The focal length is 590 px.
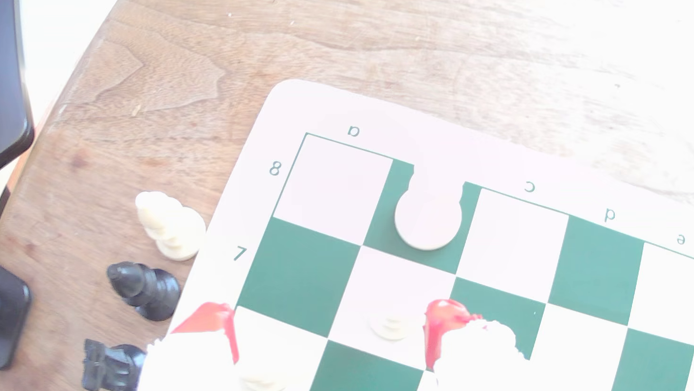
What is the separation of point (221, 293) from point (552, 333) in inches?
5.04

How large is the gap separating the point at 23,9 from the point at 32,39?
1.32 inches

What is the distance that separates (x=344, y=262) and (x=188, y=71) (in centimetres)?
11.5

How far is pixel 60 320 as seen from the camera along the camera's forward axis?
0.22m

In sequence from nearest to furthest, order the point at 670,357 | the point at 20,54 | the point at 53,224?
the point at 670,357, the point at 53,224, the point at 20,54

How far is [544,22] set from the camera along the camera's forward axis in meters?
0.26

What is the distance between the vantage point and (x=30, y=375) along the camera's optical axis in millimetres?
212

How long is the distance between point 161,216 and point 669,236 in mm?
204

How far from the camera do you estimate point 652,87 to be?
0.24 meters

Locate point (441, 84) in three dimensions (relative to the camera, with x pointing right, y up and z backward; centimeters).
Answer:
(4.0, 4.8, -24.6)

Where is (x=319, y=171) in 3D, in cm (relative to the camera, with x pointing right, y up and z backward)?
(-1.1, 0.9, -23.4)

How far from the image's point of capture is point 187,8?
10.55 inches

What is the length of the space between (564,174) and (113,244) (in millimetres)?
191

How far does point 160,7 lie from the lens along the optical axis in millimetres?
270

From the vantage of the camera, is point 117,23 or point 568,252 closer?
point 568,252

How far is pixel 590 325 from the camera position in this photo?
0.21 metres

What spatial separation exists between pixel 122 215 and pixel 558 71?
0.663 feet

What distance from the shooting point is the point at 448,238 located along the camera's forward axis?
0.718 ft

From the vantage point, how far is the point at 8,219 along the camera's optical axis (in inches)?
9.31

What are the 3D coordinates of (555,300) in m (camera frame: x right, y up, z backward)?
(0.080, -0.041, -0.211)

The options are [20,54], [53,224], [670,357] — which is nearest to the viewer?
[670,357]

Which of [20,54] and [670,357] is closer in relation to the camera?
[670,357]
